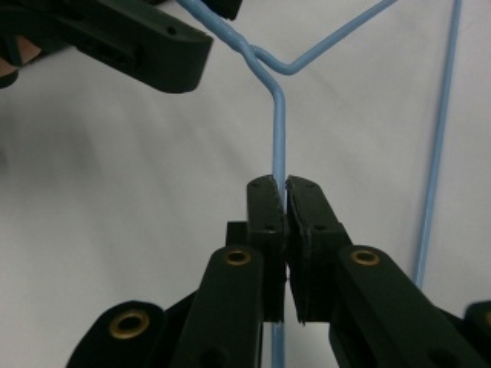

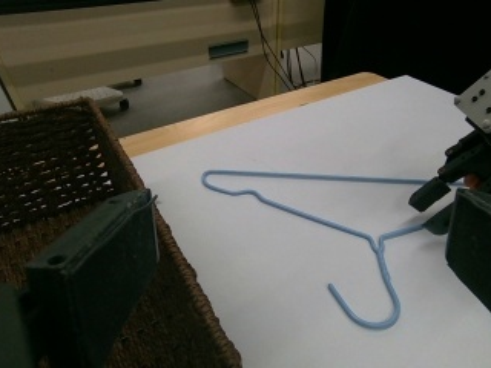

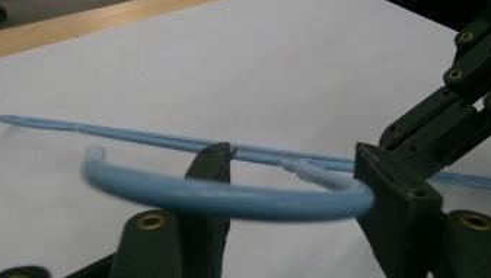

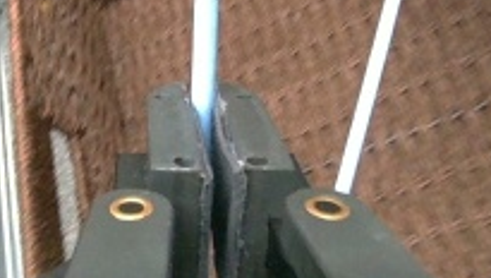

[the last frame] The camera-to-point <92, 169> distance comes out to 0.28 metres.
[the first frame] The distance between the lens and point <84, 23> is 0.10 metres.
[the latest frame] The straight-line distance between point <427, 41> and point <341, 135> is 0.07 metres.
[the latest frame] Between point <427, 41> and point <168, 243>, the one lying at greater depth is point <427, 41>.
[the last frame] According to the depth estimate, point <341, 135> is 0.31 metres from the camera.
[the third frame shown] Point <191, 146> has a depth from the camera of 0.23 metres.
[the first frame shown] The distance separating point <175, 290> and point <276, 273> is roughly 0.11 metres.
